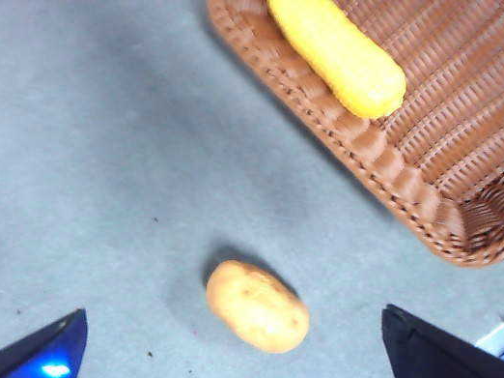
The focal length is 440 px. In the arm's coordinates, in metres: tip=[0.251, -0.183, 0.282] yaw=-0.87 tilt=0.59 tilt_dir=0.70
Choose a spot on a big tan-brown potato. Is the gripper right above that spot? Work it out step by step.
Big tan-brown potato: pixel (246, 297)
Going straight down, the gripper lands at: (238, 331)
Offset right in the picture ≈ 0.007 m
Offset up in the picture ≈ 0.025 m
Picture right, in the arm's axes = (cos(yaw), sin(yaw)) = (cos(-0.87), sin(-0.87)) = (0.645, -0.764)
Picture up, in the arm's axes = (-sin(yaw), cos(yaw)) = (0.764, 0.645)
Move = offset right · picture right + offset up · picture up = 0.007 · (0.645, -0.764) + 0.025 · (0.764, 0.645) = (0.024, 0.011) m
Goal = tip + move = (0.251, -0.183) + (0.024, 0.011) = (0.275, -0.172) m
Distance to move = √(0.024² + 0.011²) = 0.026 m
Lined up (within 0.02 m)? 0.026 ≥ 0.02, so no
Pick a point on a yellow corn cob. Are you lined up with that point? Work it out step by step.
Yellow corn cob: pixel (362, 74)
Going straight down, the gripper lands at: (238, 331)
Offset right in the picture ≈ 0.093 m
Offset up in the picture ≈ 0.181 m
Picture right, in the arm's axes = (cos(yaw), sin(yaw)) = (cos(-0.87), sin(-0.87)) = (0.645, -0.764)
Picture up, in the arm's axes = (-sin(yaw), cos(yaw)) = (0.764, 0.645)
Move = offset right · picture right + offset up · picture up = 0.093 · (0.645, -0.764) + 0.181 · (0.764, 0.645) = (0.198, 0.046) m
Goal = tip + move = (0.251, -0.183) + (0.198, 0.046) = (0.449, -0.137) m
Distance to move = √(0.198² + 0.046²) = 0.203 m
Lined up (within 0.02 m)? 0.203 ≥ 0.02, so no
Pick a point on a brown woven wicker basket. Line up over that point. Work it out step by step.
Brown woven wicker basket: pixel (448, 161)
Going straight down, the gripper lands at: (238, 331)
Offset right in the picture ≈ 0.180 m
Offset up in the picture ≈ 0.139 m
Picture right, in the arm's axes = (cos(yaw), sin(yaw)) = (cos(-0.87), sin(-0.87)) = (0.645, -0.764)
Picture up, in the arm's axes = (-sin(yaw), cos(yaw)) = (0.764, 0.645)
Move = offset right · picture right + offset up · picture up = 0.180 · (0.645, -0.764) + 0.139 · (0.764, 0.645) = (0.222, -0.048) m
Goal = tip + move = (0.251, -0.183) + (0.222, -0.048) = (0.473, -0.231) m
Distance to move = √(0.222² + (-0.048)²) = 0.227 m
Lined up before moving (within 0.02 m)? 0.227 ≥ 0.02, so no
